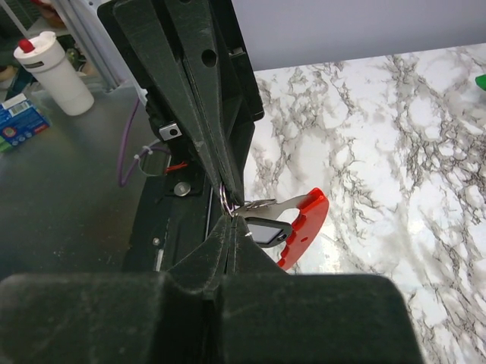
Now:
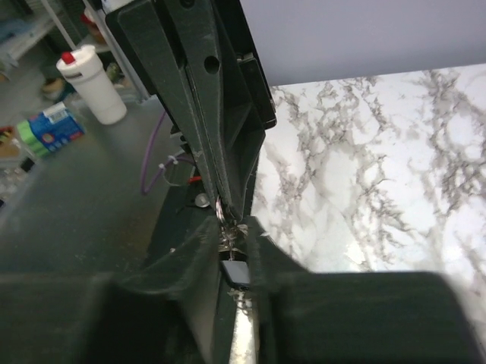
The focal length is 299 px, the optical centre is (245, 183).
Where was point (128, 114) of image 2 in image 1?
[96, 104]
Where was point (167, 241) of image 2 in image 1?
[149, 232]
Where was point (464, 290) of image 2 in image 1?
[427, 258]
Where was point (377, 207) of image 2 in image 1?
[349, 187]
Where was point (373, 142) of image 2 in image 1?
[343, 125]
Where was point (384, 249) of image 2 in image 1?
[357, 225]
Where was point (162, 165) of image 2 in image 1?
[137, 156]
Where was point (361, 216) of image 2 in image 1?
[335, 196]
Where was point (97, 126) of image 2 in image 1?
[63, 117]
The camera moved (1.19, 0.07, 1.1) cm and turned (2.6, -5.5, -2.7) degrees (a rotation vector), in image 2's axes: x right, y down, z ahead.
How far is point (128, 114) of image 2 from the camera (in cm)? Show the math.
In image 1: (96, 104)
Lens distortion: small
With the camera's turn undone = (96, 104) rotated by (-2.6, 5.5, 2.7) degrees = (135, 115)
Parallax in x = 135 − 128 = 7 px, too small to triangulate
Depth by eye ≈ 76.3 cm
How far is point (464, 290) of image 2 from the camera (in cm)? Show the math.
In image 1: (427, 258)
Lens distortion: small
With the camera's turn undone = (427, 258) rotated by (-2.6, 5.5, 2.7) degrees = (467, 288)
Parallax in x = 467 − 464 = 3 px, too small to triangulate
Depth by eye ≈ 35.1 cm
